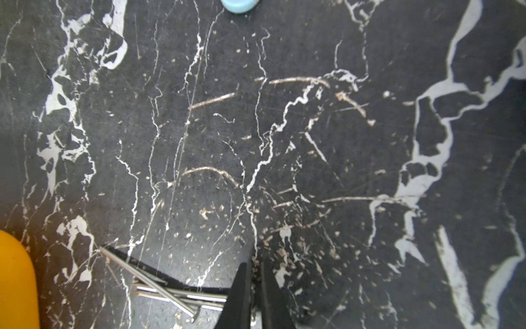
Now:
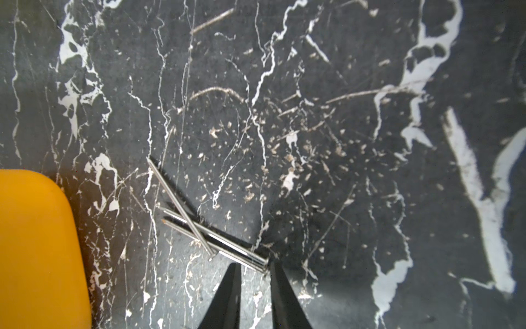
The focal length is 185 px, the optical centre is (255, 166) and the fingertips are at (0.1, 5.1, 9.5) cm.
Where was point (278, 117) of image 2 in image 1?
[273, 208]
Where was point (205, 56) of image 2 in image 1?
[201, 134]
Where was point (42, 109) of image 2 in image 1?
[17, 157]
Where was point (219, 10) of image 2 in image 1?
[220, 92]
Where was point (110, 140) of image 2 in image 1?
[90, 204]
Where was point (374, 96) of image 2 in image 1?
[370, 203]
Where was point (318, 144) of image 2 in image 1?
[312, 243]
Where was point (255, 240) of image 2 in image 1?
out of view
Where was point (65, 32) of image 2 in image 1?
[55, 83]
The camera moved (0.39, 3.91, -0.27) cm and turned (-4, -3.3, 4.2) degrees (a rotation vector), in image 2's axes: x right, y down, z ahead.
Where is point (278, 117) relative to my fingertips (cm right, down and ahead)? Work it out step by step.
Match in image 1: (273, 208)
Lens distortion: small
Without the rotation = (273, 208) rotated by (4, 3.3, -4.2) degrees = (286, 193)
Disparity in y = 193 - 117 = 76 px
Pixels from centre = 193 - 166 = 27 px
Depth = (focal length * move down - pixels from centre * move ahead) / disparity = (185 * 3.91 - 27 * (-0.27)) / 76 = (723.35 - (-7.29)) / 76 = 730.64 / 76 = 9.6 cm
Right of the camera = (x - centre x) * depth / focal length = (278 - 255) * 9.6 / 185 = 1.2 cm
Down from the camera = (y - centre y) * depth / focal length = (117 - 166) * 9.6 / 185 = -2.5 cm
From the fingertips = (right, down, depth) - fingertips = (1.2, -2.5, 9.6) - (0.1, 5.1, 9.5) = (1.1, -7.6, 0.1) cm
Between the fingers? no
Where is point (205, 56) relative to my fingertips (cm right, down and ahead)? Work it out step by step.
Match in image 1: (201, 134)
Lens distortion: small
Without the rotation = (201, 134) rotated by (4, 3.3, -4.2) degrees = (209, 125)
Disparity in y = 125 - 56 = 69 px
Pixels from centre = 125 - 166 = -41 px
Depth = (focal length * move down - pixels from centre * move ahead) / disparity = (185 * 3.91 - (-41) * (-0.27)) / 69 = (723.35 - 11.07) / 69 = 712.28 / 69 = 10.3 cm
Right of the camera: about -2.8 cm
Down from the camera: about -5.7 cm
From the fingertips = (right, down, depth) - fingertips = (-2.8, -5.7, 10.3) - (0.1, 5.1, 9.5) = (-2.9, -10.8, 0.8) cm
Between the fingers? no
